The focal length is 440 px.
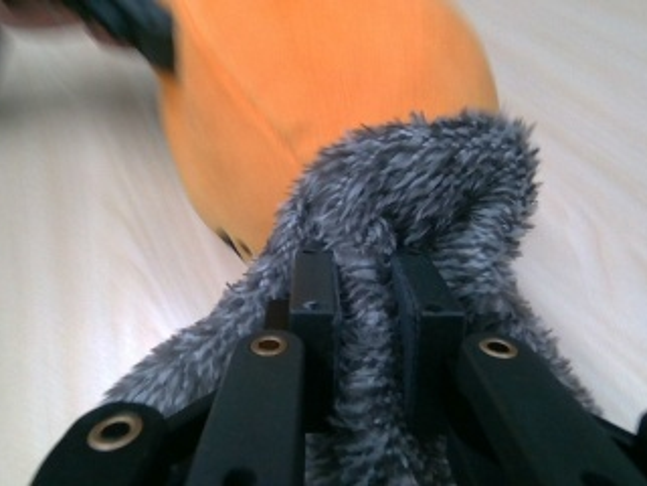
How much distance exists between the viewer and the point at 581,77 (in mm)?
248

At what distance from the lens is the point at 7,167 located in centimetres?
26.5

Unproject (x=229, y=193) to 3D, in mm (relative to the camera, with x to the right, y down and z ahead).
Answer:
(-28, -15, 131)

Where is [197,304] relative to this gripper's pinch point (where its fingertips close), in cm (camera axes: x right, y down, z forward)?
(-6.0, 2.0, 7.4)

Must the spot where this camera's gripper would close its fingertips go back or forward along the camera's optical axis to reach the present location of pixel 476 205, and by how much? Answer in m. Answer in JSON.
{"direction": "back", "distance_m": 0.021}

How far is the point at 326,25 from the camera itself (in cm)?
12.4

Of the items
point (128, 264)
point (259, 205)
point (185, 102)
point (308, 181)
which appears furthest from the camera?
point (128, 264)

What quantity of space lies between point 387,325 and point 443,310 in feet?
0.05

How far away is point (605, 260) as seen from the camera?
176 millimetres

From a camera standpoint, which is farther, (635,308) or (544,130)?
(544,130)

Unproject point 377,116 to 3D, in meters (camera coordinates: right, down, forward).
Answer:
(0.014, -0.032, 0.112)

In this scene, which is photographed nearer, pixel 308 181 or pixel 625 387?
pixel 308 181

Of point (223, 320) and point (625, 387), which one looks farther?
point (625, 387)

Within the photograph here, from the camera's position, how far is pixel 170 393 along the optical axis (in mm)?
77

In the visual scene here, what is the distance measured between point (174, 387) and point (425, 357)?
44 mm

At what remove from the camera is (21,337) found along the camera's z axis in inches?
7.38

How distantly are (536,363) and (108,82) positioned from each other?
34.0cm

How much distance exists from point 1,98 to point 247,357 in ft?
1.20

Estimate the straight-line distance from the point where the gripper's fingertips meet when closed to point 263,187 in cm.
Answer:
3.1

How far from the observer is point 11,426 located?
0.16 m

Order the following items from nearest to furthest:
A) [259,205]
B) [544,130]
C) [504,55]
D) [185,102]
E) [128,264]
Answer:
1. [259,205]
2. [185,102]
3. [128,264]
4. [544,130]
5. [504,55]

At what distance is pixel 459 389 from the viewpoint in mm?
66

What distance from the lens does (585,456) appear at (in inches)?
1.82

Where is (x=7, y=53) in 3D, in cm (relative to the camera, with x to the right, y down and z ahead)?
(-26.9, -16.1, 36.4)

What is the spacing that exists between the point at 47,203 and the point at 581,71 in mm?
309

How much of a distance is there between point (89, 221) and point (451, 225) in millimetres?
201

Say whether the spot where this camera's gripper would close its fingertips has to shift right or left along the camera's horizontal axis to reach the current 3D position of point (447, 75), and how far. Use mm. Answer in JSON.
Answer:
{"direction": "right", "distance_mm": 28}
